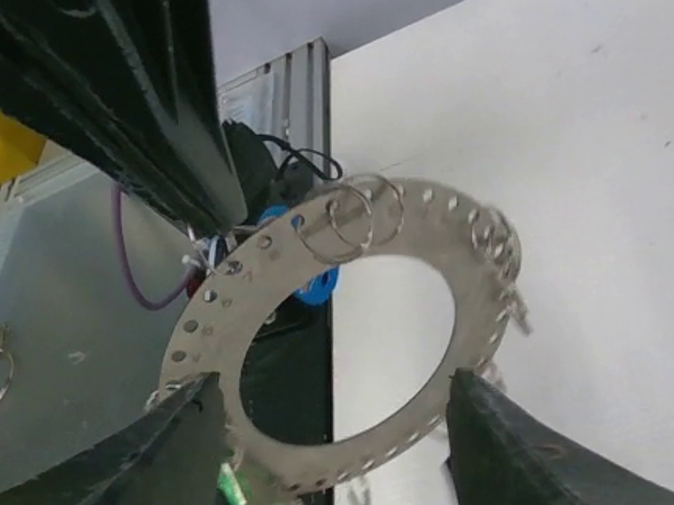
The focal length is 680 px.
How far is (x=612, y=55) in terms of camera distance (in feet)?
1.879

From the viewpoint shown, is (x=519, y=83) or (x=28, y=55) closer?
(x=28, y=55)

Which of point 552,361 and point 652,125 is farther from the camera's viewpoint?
point 652,125

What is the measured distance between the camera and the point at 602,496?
77 mm

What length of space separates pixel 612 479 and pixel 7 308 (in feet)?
2.708

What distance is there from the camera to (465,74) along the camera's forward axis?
651 millimetres

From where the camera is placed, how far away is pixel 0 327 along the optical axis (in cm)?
77.3

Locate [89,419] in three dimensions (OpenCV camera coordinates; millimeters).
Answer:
(-226, 153, 607)

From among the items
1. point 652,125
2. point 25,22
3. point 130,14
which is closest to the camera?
point 25,22

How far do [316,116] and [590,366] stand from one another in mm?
414

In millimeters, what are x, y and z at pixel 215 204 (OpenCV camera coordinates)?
(-33, -13, 183)

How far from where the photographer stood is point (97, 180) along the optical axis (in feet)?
2.867

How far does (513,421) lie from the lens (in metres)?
0.108

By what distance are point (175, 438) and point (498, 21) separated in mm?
654

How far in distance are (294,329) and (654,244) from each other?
0.902ft

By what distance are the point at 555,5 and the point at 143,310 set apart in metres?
0.491

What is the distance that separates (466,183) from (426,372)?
0.175m

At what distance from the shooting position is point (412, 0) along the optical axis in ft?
2.580

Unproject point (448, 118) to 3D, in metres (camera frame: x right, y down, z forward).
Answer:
(0.101, -0.121, 0.623)

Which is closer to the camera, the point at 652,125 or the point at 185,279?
the point at 652,125

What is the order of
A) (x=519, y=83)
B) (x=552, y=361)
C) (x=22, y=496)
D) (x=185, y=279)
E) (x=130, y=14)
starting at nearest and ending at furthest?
1. (x=22, y=496)
2. (x=130, y=14)
3. (x=552, y=361)
4. (x=519, y=83)
5. (x=185, y=279)

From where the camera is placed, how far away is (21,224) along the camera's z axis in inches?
35.60

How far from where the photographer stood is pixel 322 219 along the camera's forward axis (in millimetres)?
186
